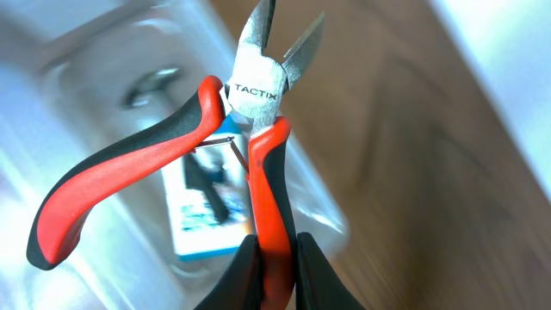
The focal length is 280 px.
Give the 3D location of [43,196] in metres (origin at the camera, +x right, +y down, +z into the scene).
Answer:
(-0.238, 0.045, 0.287)

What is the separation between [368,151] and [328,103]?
0.260 feet

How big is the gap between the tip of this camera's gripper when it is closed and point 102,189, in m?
0.059

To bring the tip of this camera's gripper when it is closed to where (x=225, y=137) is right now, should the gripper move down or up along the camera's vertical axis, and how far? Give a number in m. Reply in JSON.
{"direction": "up", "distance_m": 0.053}

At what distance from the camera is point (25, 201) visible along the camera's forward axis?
28.4 centimetres

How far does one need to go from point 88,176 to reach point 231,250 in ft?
0.799

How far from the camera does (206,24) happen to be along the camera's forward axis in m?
0.327

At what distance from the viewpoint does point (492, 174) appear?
379 millimetres

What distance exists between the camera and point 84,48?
0.994 feet

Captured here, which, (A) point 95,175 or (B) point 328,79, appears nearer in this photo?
(A) point 95,175

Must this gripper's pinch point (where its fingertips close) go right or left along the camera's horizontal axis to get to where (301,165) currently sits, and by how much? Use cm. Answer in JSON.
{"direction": "right", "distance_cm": 3.5}

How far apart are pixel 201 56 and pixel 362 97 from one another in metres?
0.203

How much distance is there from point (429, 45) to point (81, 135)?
0.442m

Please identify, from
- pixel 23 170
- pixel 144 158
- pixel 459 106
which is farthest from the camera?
pixel 459 106

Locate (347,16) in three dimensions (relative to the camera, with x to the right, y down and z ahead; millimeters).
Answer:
(96, -176, 357)

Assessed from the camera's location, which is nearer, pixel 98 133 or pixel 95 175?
pixel 95 175

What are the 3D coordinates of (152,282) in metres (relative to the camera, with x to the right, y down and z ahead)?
(-0.130, 0.138, 0.299)

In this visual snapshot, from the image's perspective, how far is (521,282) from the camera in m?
0.376

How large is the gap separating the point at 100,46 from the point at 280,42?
0.203 m

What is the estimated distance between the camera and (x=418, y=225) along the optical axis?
35.6cm

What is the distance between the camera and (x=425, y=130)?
0.366m

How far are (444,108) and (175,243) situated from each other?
0.379 m

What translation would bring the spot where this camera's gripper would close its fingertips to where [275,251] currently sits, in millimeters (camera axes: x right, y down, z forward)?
(1, -7, -14)

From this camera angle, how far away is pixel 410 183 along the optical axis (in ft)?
1.173

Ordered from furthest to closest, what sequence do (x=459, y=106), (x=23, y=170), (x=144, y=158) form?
(x=459, y=106), (x=23, y=170), (x=144, y=158)

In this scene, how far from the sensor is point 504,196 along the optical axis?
38.0 cm

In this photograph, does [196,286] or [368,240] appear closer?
[196,286]
